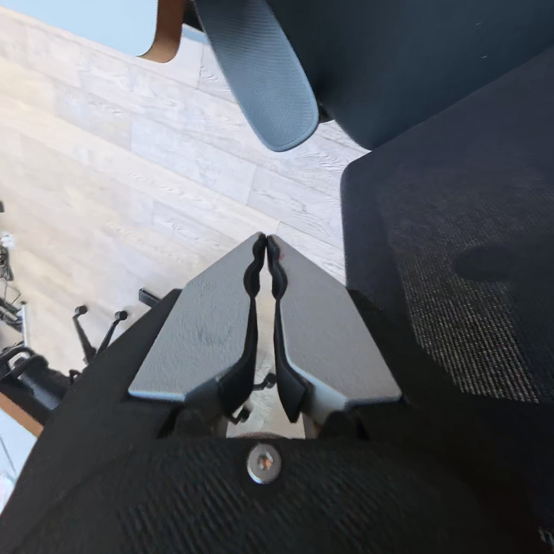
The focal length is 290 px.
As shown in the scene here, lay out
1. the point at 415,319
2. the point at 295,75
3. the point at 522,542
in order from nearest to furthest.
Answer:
the point at 522,542 < the point at 415,319 < the point at 295,75

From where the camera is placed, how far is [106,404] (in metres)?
0.063

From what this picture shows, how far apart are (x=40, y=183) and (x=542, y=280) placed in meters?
2.104

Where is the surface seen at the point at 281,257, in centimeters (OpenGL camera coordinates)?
(0.2, 0.8, -11.2)

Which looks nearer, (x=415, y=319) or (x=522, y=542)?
(x=522, y=542)

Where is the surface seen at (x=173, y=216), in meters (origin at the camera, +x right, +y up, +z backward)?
(-0.477, 0.285, -1.296)

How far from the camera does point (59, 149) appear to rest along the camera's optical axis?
1.381 meters

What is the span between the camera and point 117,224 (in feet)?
4.802

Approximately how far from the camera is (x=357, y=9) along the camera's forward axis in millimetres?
404

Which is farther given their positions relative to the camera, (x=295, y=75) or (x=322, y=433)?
(x=295, y=75)

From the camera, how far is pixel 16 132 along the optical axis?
1.441 meters

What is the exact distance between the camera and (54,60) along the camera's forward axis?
45.75 inches

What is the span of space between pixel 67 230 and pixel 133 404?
2.013 meters

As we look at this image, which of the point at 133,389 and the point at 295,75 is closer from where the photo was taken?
the point at 133,389

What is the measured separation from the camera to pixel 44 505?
48 mm

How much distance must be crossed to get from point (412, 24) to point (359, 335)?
523 mm

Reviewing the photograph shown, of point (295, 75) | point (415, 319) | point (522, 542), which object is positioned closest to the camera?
point (522, 542)

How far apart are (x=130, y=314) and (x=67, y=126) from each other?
3.484ft

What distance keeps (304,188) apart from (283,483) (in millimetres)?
1038

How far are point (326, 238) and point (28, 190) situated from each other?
1781mm

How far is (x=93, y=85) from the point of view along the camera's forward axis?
114.8 cm

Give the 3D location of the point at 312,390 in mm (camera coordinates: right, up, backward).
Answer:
(8, -27, -70)

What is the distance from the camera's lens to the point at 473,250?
180mm
